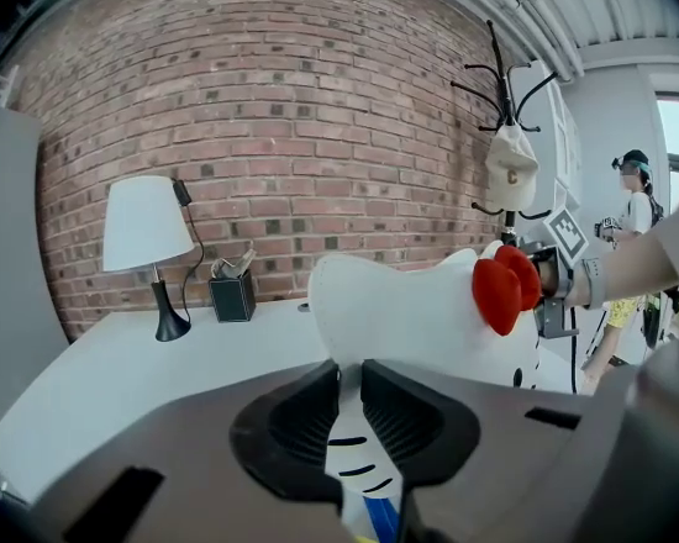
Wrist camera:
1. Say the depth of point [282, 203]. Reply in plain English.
I'd estimate 52.7 cm.
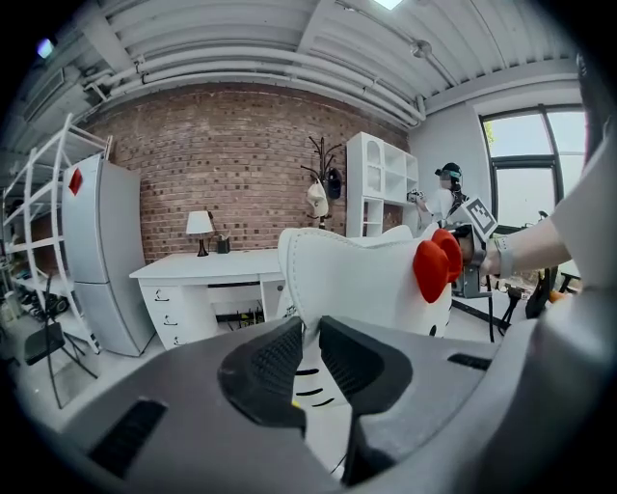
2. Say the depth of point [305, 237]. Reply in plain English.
I'd estimate 11.3 cm.
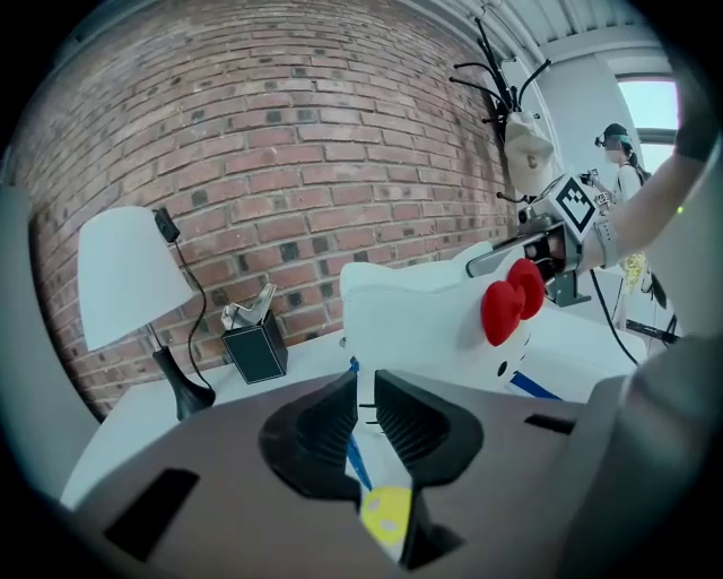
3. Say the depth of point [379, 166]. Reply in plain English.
I'd estimate 43.1 cm.
